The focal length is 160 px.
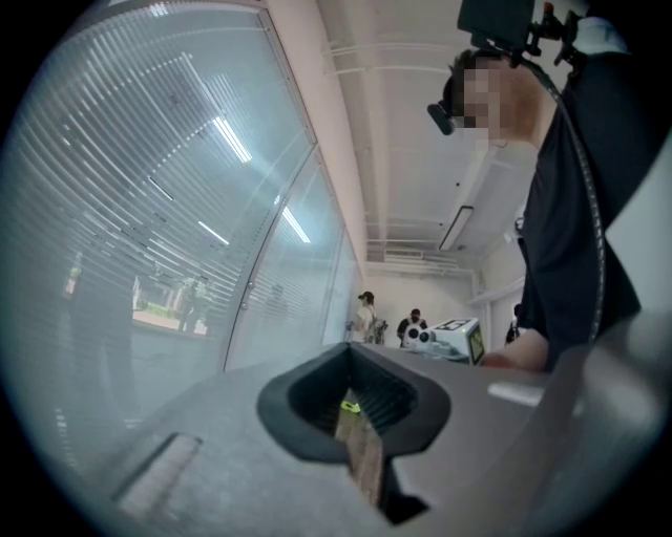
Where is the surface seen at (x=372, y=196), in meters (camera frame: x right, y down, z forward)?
(0.625, -1.308, 2.798)

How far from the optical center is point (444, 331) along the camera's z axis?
20.4 cm

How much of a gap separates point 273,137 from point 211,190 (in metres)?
0.484

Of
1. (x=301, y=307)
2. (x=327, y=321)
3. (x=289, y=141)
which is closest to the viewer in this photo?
(x=289, y=141)

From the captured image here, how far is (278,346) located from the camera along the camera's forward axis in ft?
2.824

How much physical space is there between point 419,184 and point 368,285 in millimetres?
2536

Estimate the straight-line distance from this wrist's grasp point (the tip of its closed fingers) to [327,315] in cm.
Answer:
160.1

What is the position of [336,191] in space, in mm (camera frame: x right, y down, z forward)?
(-25, -791, 1578)

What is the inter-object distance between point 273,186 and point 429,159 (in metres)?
2.267

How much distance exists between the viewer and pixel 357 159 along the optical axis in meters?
2.200

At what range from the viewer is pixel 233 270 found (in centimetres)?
58.6

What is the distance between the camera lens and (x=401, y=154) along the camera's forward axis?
1901mm

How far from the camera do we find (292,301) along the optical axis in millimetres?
1003

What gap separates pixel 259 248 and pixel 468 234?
3566 mm

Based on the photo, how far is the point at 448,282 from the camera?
11.474 ft

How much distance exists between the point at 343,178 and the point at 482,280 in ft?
12.679

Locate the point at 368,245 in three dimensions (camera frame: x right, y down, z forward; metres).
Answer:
(0.743, -0.517, 3.976)

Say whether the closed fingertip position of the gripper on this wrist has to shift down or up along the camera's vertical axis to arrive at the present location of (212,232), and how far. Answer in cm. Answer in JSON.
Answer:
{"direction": "up", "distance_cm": 17.7}

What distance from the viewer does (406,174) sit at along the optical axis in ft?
7.123

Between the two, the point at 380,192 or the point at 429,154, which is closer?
the point at 429,154

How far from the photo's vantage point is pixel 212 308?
49.6 cm

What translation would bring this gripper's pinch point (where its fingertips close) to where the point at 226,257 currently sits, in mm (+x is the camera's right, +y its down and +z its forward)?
(-453, -88, 440)

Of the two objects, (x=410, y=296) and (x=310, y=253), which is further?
(x=410, y=296)

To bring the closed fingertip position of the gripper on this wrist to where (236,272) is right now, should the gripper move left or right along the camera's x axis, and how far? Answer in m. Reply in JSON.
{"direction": "left", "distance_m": 0.438}

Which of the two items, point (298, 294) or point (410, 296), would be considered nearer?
point (298, 294)

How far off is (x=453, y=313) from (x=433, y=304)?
54.0cm

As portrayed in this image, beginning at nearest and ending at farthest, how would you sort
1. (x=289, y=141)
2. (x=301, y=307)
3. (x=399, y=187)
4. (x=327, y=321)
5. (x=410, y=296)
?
(x=289, y=141)
(x=301, y=307)
(x=327, y=321)
(x=399, y=187)
(x=410, y=296)
